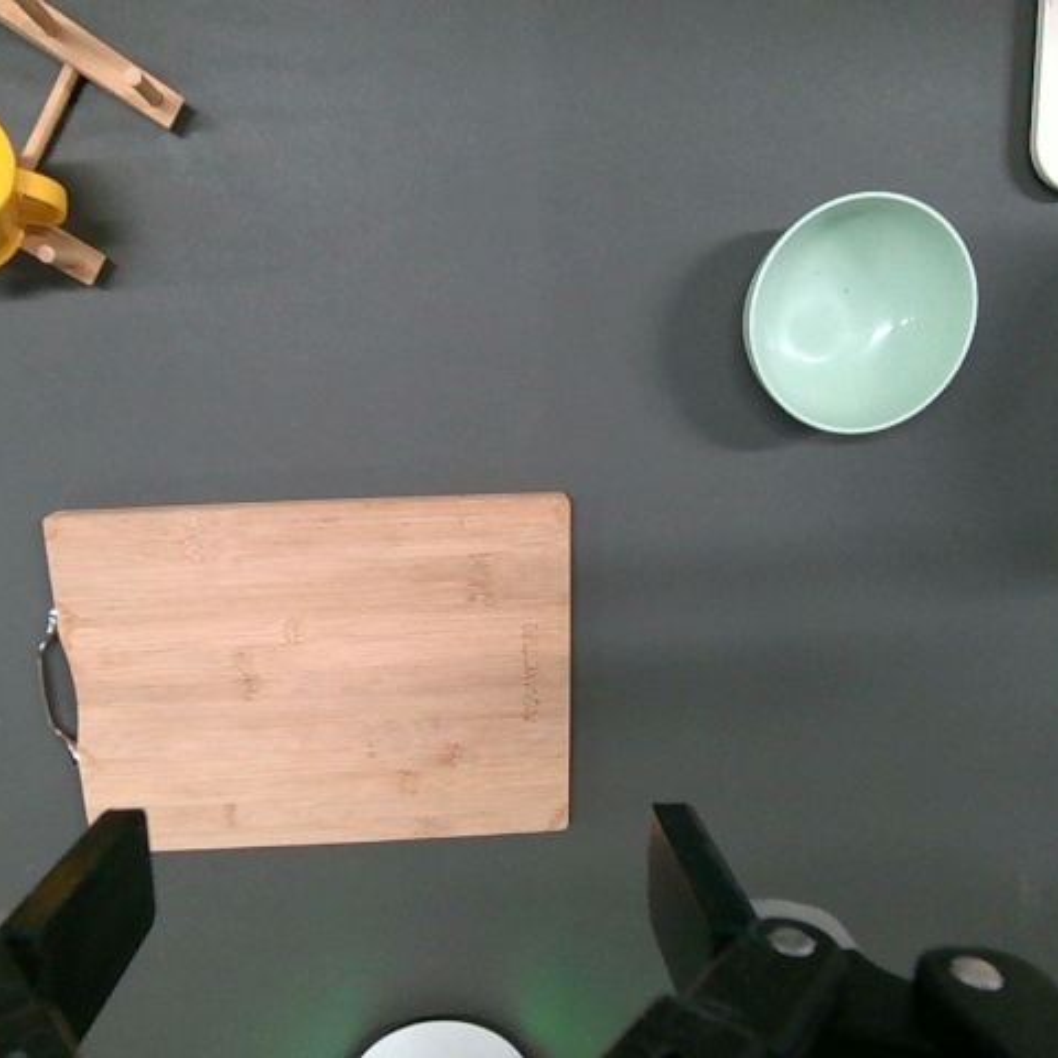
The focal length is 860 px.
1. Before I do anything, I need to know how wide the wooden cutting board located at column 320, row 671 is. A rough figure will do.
33 centimeters.
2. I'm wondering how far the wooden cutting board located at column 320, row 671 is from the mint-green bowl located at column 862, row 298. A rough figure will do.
42 centimeters.
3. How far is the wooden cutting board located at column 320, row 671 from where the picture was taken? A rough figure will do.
57 centimeters.
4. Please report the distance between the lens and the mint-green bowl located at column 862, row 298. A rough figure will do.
53 centimeters.
